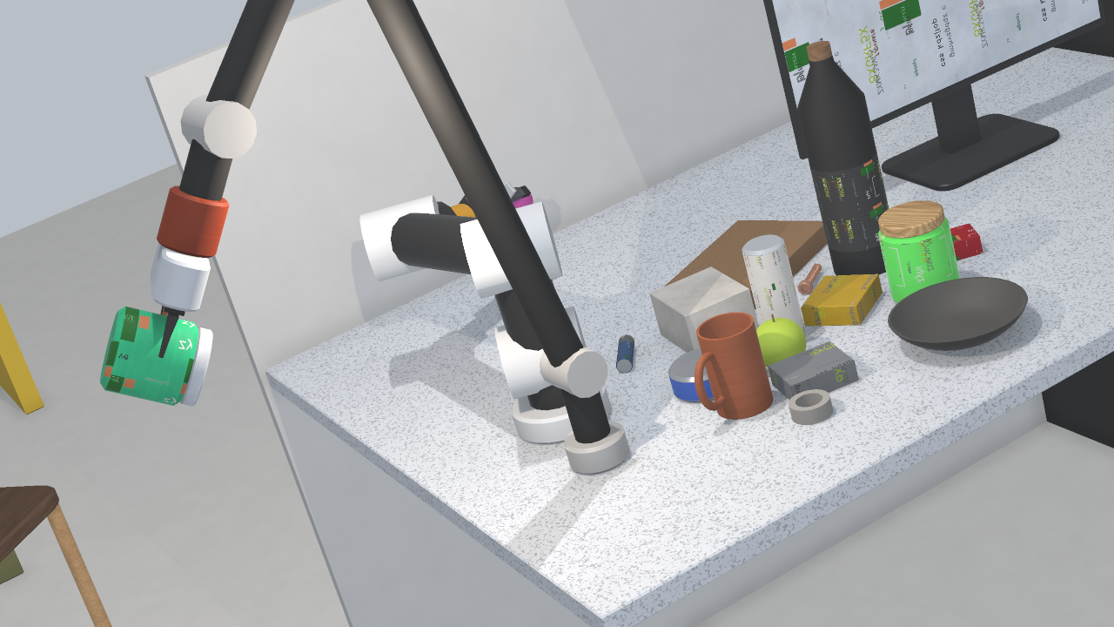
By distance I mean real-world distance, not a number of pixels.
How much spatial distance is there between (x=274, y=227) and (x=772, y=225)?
705 millimetres

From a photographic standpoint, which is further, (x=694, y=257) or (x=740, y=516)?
(x=694, y=257)

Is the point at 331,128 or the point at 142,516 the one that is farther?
the point at 142,516

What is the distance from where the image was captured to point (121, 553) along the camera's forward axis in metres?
4.087

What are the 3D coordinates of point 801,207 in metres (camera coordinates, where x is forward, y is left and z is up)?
(2.774, -0.356, 0.154)

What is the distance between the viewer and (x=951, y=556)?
3249mm

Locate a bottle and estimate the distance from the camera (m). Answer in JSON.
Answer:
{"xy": [842, 164], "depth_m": 2.436}

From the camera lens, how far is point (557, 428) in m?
2.303

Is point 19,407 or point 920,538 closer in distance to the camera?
point 920,538

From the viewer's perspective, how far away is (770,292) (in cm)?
235.2

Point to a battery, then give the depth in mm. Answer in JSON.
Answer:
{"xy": [625, 353], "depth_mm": 2441}

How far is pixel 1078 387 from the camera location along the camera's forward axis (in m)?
3.430

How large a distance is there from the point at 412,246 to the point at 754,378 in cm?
48.5

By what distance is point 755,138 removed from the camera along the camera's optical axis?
3087 mm

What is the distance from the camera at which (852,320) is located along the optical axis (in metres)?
2.385

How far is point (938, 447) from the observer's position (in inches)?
83.31

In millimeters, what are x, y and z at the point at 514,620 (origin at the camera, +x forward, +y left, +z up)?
(3082, 68, -495)

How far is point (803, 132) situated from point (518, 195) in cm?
43.3

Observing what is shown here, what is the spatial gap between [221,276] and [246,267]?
1.48 inches
